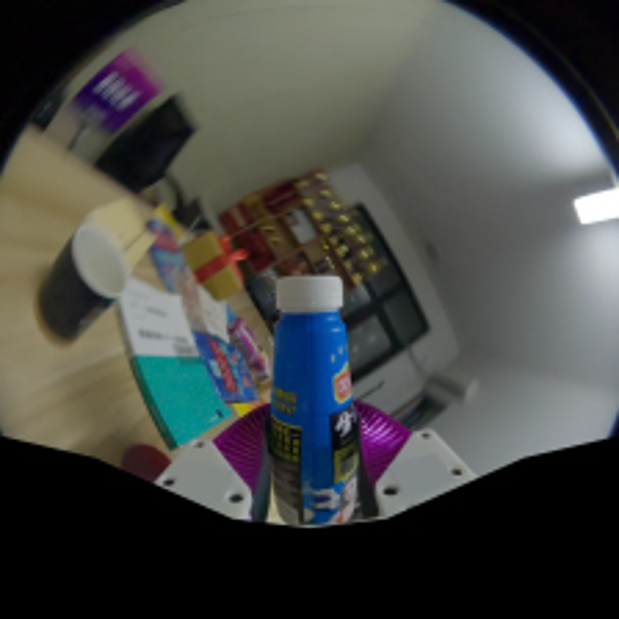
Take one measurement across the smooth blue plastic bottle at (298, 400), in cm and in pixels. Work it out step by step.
Physical span ≈ 3.8 cm
Edges: (270, 401), (351, 399)
Apparent span = √((351 - 270)² + (401 - 399)²) = 81 px
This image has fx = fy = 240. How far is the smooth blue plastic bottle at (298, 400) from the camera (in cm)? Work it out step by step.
Distance = focal length × physical span / apparent span = 240 × 3.8 / 81 = 11.3 cm
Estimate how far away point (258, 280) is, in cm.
209.6
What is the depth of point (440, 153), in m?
1.800
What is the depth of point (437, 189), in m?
2.220
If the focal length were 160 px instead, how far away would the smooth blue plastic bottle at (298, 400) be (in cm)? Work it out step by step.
Distance = focal length × physical span / apparent span = 160 × 3.8 / 81 = 7.5 cm
